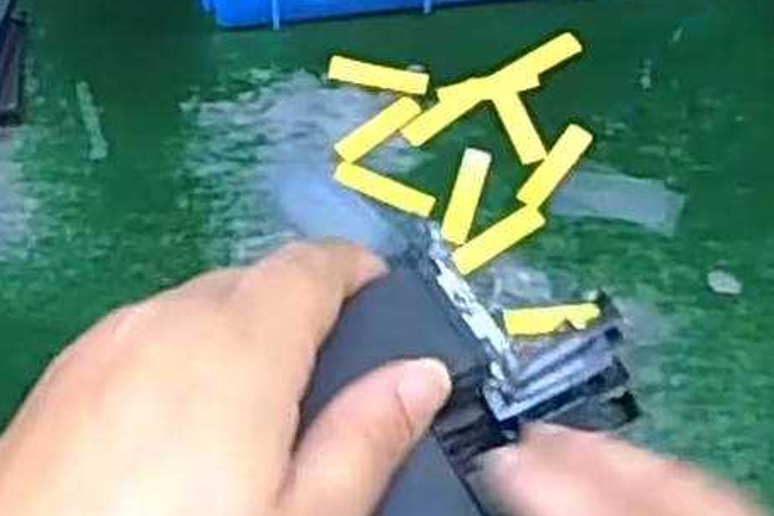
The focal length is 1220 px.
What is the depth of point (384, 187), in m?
0.352
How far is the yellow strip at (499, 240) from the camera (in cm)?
34.5
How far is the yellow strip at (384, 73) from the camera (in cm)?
37.5
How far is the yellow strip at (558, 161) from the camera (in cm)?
35.6
